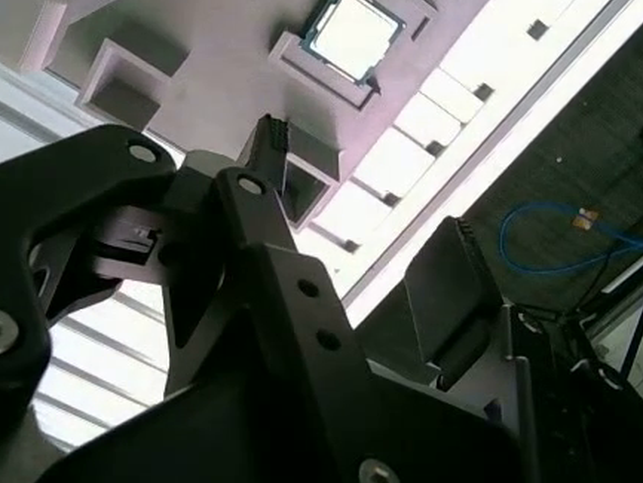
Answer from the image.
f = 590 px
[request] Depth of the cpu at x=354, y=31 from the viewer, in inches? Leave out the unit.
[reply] 11.0
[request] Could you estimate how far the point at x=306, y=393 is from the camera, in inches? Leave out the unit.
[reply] 2.8
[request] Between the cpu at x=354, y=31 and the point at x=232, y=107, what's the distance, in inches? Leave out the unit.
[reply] 3.0
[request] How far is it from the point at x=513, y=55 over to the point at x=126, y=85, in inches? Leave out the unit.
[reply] 7.9
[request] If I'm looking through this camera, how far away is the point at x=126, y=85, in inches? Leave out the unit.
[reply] 11.9
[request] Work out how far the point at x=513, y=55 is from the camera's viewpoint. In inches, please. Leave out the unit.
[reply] 12.0
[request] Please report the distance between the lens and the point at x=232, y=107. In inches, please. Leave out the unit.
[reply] 12.3
